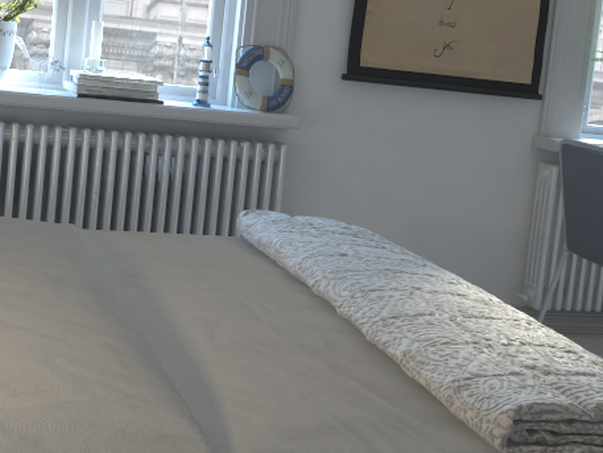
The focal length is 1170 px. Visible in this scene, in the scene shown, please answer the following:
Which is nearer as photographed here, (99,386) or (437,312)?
(99,386)

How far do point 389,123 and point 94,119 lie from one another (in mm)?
1038

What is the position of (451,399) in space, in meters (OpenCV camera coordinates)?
(0.19, 0.22, 1.51)

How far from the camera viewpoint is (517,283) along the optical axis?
176 inches

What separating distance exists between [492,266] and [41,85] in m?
1.77

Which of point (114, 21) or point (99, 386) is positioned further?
point (114, 21)

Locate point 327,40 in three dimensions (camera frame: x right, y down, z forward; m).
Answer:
(0.09, -0.65, 4.09)

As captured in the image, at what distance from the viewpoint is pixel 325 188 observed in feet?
13.7

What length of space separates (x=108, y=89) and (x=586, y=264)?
189 cm

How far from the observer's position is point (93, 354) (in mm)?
1516

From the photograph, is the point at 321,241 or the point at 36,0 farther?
the point at 36,0

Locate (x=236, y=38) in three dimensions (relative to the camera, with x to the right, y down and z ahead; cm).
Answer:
(-22, -64, 401)

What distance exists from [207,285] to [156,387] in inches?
25.7

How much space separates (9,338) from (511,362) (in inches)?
26.5

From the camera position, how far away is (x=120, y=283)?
2.12m

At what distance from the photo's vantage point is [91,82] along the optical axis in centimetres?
375

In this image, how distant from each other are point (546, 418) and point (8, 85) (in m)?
2.85

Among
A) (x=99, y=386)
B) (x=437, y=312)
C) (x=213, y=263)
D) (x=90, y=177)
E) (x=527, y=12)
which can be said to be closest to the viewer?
(x=99, y=386)

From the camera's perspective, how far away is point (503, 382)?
1.53 meters

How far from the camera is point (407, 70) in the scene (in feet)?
13.6

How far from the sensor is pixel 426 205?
431 cm

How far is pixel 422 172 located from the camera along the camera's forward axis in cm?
428

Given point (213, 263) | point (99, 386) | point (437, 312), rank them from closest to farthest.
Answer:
point (99, 386) → point (437, 312) → point (213, 263)
